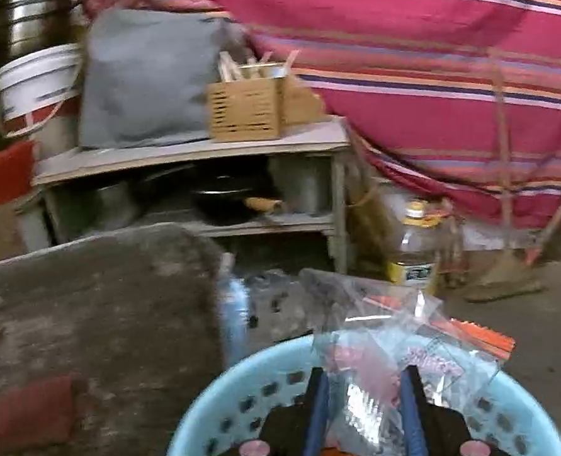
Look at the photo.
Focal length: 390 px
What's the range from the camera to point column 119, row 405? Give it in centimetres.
25.5
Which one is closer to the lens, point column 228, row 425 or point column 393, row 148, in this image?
point column 228, row 425
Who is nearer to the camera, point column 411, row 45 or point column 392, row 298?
point column 392, row 298
